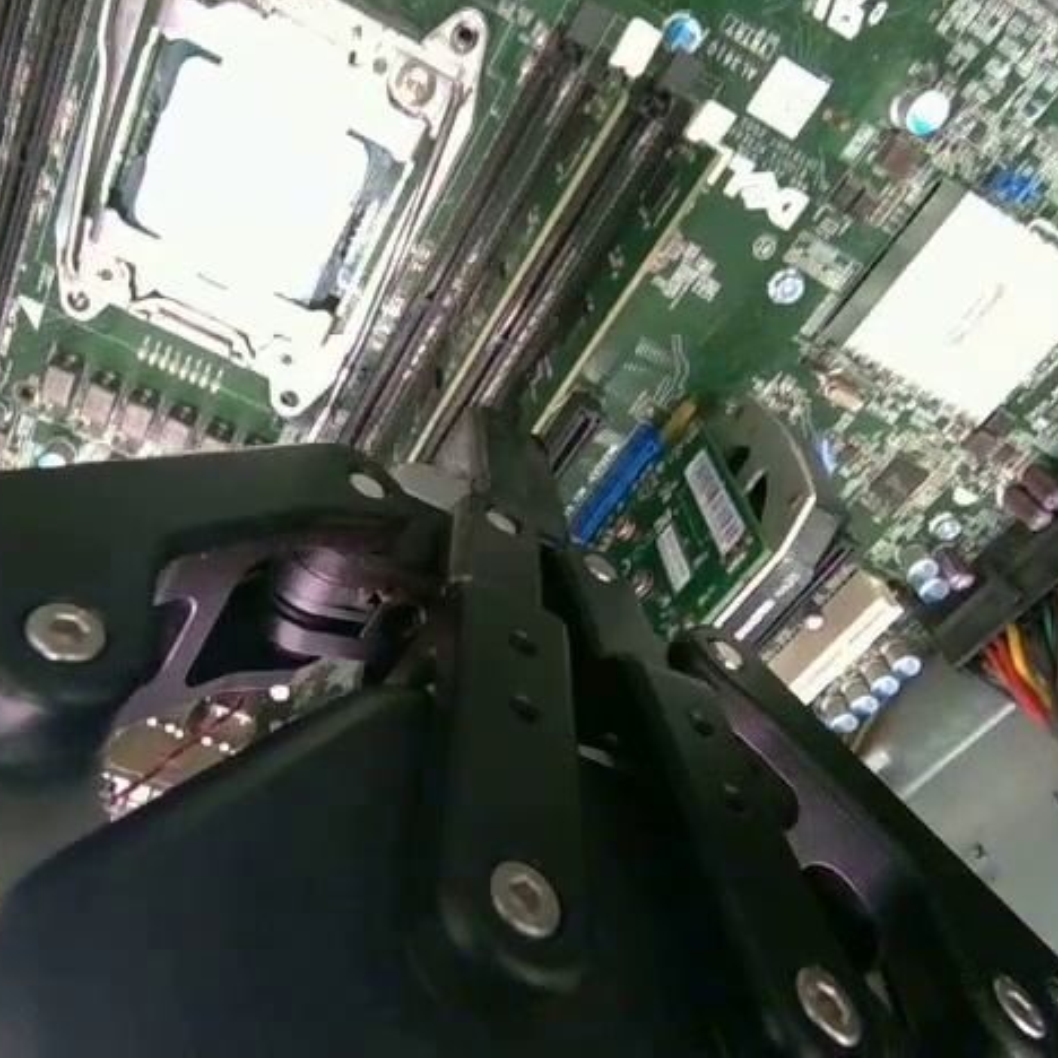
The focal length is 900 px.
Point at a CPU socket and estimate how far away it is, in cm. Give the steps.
Location: (267, 141)
Endpoints: (75, 144), (424, 223)
Apparent span = √((424 − 75)² + (223 − 144)²) = 358 px
True span ≈ 7.8 cm
Distance from the camera = focal length × true span / apparent span = 900 × 7.8 / 358 = 19.6 cm
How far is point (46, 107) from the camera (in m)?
0.193
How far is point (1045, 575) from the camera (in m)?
0.230
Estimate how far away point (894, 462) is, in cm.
23.6
